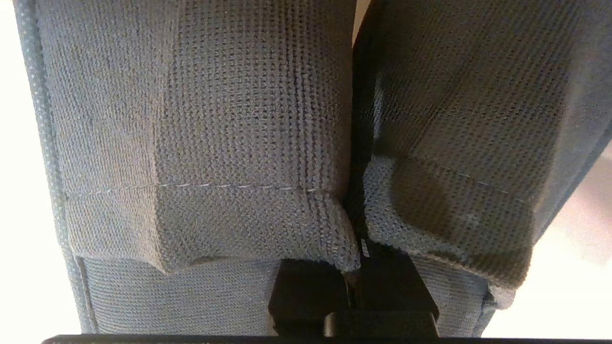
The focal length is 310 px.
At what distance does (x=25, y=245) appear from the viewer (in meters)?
0.31

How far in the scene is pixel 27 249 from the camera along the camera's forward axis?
1.005 feet

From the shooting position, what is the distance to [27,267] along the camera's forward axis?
0.31m
